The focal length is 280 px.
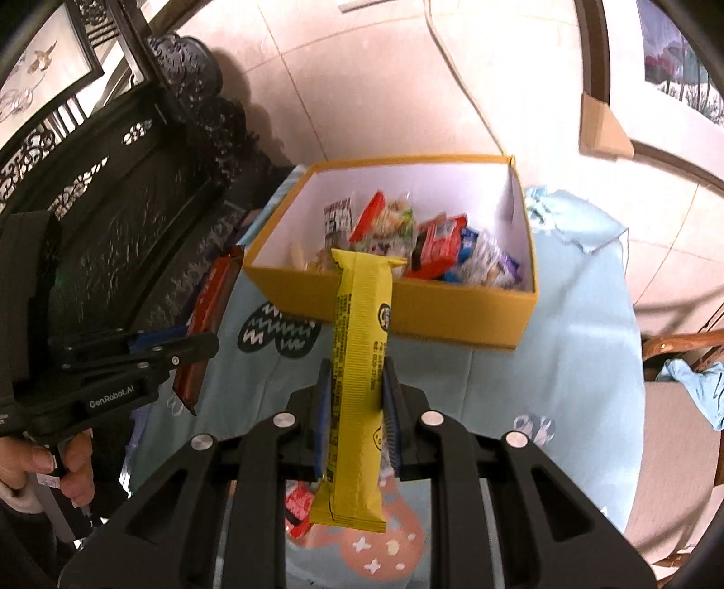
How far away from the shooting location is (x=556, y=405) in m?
0.229

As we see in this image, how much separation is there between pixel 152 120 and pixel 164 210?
0.182m

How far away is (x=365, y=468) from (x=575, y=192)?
537 mm

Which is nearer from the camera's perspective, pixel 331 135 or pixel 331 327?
pixel 331 327

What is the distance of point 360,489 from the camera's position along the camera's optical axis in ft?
0.323

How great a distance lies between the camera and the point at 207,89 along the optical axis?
328 millimetres

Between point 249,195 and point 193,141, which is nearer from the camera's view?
point 193,141

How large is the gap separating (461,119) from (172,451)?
700 millimetres

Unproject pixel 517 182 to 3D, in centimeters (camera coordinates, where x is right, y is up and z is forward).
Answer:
(19.4, 14.0, 28.1)

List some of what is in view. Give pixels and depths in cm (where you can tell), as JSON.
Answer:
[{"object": "dark carved cabinet", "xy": [112, 236]}, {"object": "yellow snack bar", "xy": [359, 353], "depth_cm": 11.1}]

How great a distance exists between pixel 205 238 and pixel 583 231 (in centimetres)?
67.5

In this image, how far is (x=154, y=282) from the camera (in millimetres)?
403

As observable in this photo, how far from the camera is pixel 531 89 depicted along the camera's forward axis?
0.265 m

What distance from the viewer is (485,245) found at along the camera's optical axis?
0.259 m

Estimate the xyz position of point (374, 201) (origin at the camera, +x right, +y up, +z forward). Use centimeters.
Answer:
(1.8, 11.0, 31.0)

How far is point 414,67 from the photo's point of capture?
0.307 metres

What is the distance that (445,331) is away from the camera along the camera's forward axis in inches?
11.43

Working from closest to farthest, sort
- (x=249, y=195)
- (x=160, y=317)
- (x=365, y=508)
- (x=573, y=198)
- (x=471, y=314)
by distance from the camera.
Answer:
(x=365, y=508)
(x=471, y=314)
(x=573, y=198)
(x=160, y=317)
(x=249, y=195)
